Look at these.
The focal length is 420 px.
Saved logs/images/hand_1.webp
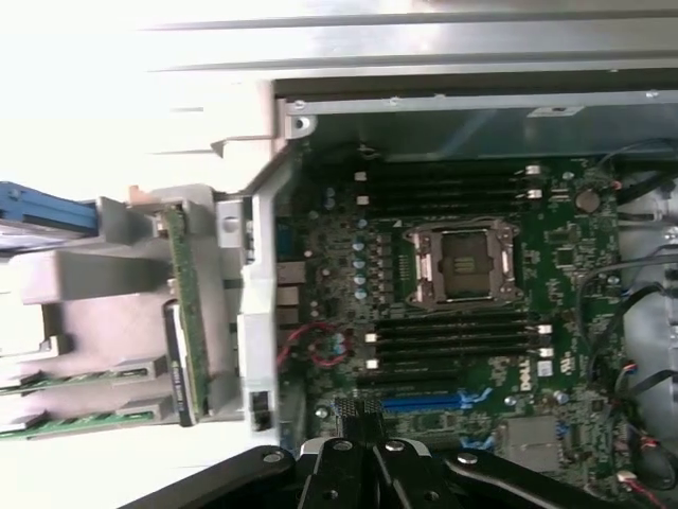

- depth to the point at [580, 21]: 0.39m.
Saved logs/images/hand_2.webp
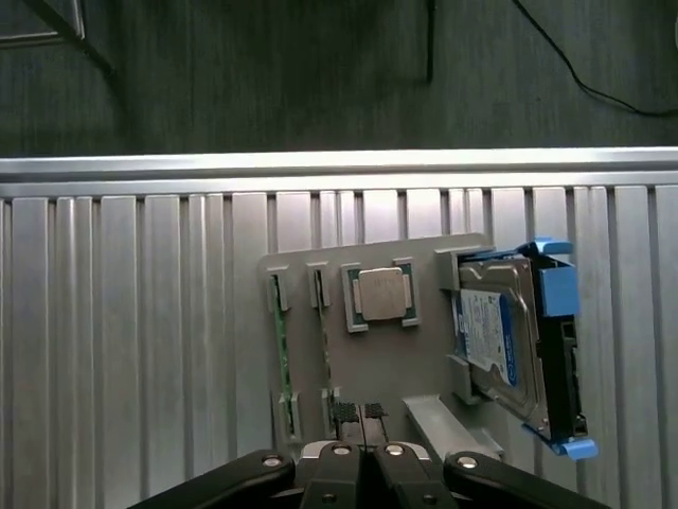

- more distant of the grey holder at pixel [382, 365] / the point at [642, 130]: The point at [642, 130].
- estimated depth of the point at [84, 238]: 0.38m.
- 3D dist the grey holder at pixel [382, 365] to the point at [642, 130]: 1.39m.
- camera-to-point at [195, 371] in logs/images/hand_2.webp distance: 0.37m.
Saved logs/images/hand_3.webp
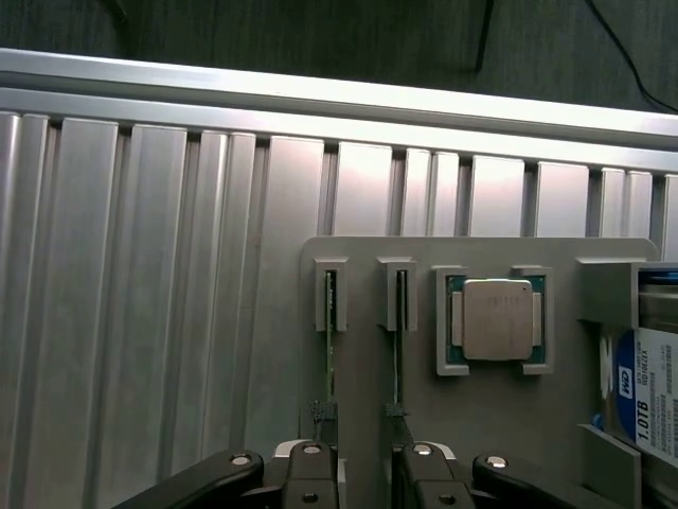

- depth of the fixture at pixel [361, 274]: 0.23m.
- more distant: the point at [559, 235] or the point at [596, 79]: The point at [596, 79].
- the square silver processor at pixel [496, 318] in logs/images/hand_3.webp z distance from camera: 0.22m.
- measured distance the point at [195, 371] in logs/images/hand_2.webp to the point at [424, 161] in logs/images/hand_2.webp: 0.28m.
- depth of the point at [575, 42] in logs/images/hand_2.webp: 1.30m.
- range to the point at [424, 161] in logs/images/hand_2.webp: 0.39m.
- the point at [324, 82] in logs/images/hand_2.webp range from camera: 1.25m.
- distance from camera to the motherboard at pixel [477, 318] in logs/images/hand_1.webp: 0.36m.
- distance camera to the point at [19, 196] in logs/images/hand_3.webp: 0.23m.
